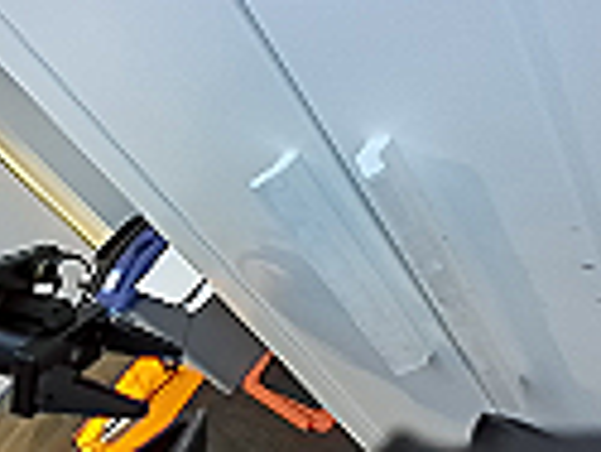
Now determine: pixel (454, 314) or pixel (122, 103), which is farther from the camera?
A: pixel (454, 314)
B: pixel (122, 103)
B
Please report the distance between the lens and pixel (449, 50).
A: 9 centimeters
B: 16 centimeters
B
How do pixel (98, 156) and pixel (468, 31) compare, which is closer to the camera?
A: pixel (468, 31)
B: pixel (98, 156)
A
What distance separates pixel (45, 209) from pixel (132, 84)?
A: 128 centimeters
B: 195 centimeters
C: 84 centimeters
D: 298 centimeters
B
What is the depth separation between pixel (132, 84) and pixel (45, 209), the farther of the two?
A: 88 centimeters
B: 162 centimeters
B
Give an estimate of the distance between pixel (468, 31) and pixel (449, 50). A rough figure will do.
1 centimeter.
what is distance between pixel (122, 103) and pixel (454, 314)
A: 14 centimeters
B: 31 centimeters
B
